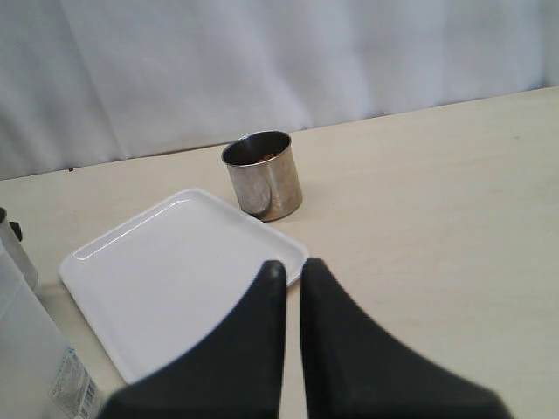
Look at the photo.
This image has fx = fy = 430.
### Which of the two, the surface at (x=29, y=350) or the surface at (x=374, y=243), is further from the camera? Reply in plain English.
The surface at (x=374, y=243) is further.

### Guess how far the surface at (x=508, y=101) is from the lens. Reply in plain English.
Maybe 0.618 metres.

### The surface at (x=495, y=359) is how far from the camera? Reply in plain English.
Maybe 0.295 metres.

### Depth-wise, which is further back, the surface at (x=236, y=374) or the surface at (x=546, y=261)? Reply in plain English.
The surface at (x=546, y=261) is the more distant one.

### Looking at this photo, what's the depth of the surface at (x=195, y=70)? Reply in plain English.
0.665 metres from the camera.

